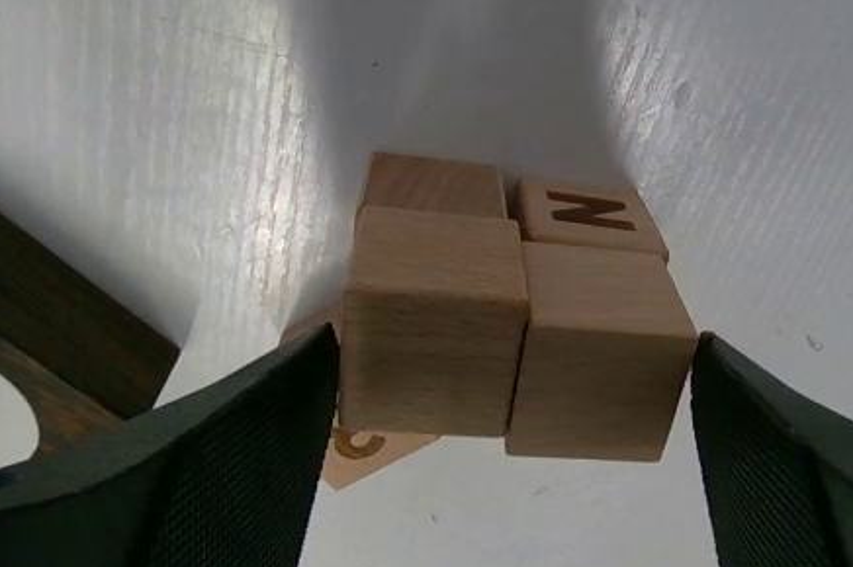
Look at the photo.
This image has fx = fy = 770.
Which side of the image centre has room free of the small pale block seen at x=611, y=335, left or right?

left

Panning a tight window horizontally from the dark brown block seen at x=2, y=304 toward the small pale block seen at x=611, y=335: is that a pan to the right or left?

right

